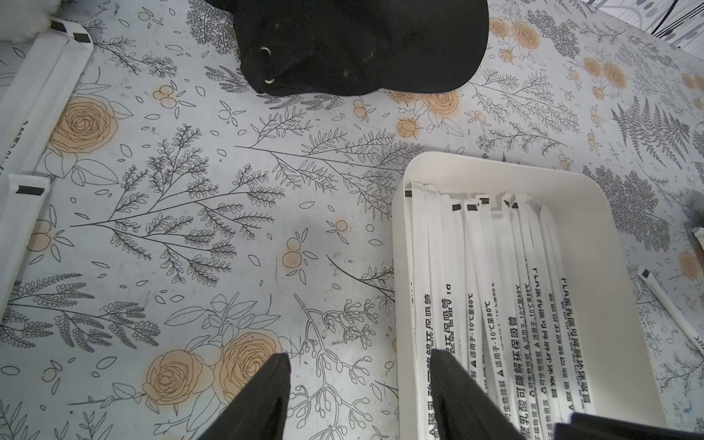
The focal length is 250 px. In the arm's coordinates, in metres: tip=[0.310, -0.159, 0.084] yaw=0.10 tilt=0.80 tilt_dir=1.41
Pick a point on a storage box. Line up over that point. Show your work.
Storage box: at (617, 362)
Going straight down, the gripper lands at: (326, 337)
Error right in the picture ≈ 0.222 m
Error up in the picture ≈ -0.021 m
Picture right, in the arm's axes = (cos(yaw), sin(yaw)) = (cos(0.10), sin(0.10)) = (0.995, 0.100)
Picture up, in the arm's axes = (-sin(yaw), cos(yaw)) = (-0.100, 0.995)
Move = error right × picture right + error up × picture up = 0.222 × (0.995, 0.100) + (-0.021) × (-0.100, 0.995) = (0.223, 0.001) m
New position = tip + move = (0.310, -0.159) + (0.223, 0.001) = (0.533, -0.158) m
Length of the move = √(0.223² + 0.001²) = 0.223 m
Lined up to begin with (within 0.02 m)? 0.223 ≥ 0.02, so no
